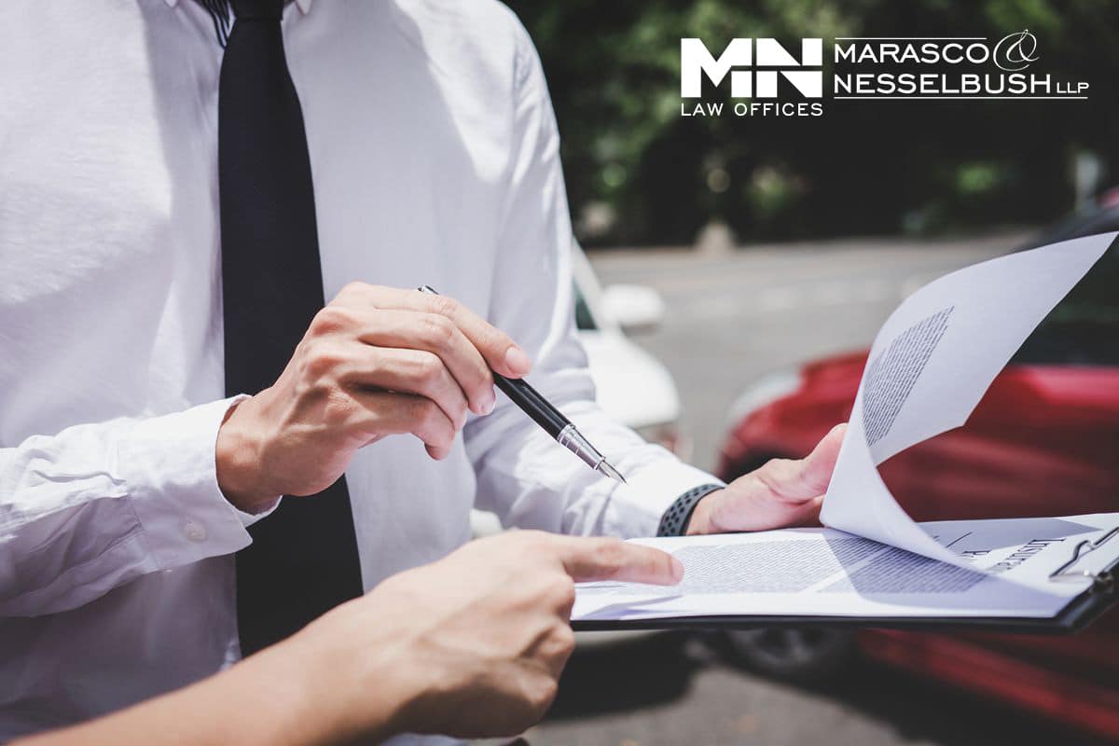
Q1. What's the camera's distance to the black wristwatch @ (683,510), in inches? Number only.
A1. 29.4

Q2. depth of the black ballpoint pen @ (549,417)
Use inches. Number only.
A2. 27.3

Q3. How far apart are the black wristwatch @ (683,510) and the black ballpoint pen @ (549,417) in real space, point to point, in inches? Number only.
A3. 4.1

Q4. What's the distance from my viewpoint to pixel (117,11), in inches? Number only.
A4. 26.9

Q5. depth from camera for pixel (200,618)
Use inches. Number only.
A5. 26.8

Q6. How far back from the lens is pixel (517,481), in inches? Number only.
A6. 30.4

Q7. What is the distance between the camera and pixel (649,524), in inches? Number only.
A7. 29.7

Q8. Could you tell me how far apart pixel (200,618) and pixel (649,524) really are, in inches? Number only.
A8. 9.5

